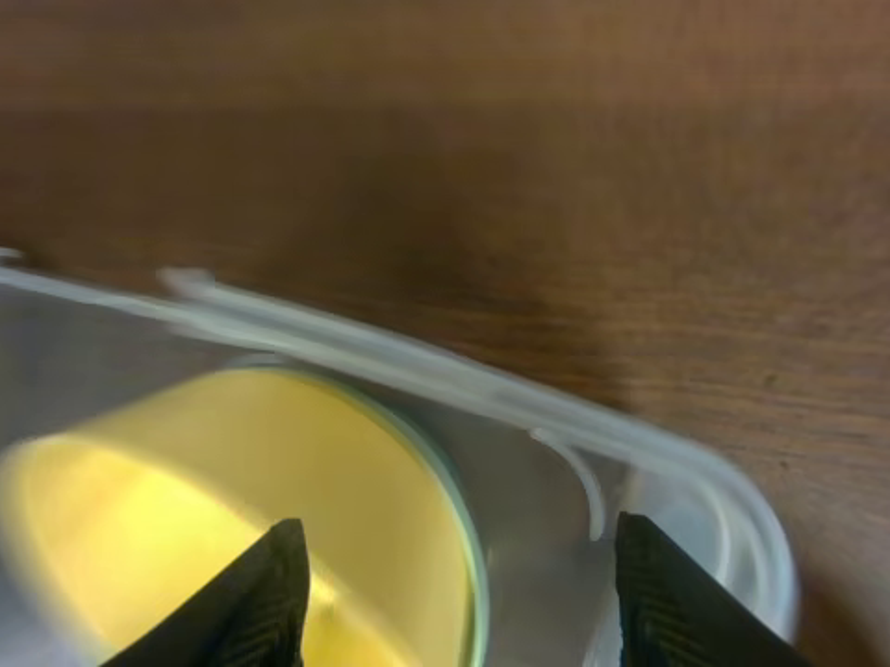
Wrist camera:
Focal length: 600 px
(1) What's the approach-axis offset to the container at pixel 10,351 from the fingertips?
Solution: 5.8 inches
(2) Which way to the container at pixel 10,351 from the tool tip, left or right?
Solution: left
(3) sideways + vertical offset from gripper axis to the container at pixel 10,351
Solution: 7.1 inches to the left and 1.5 inches down
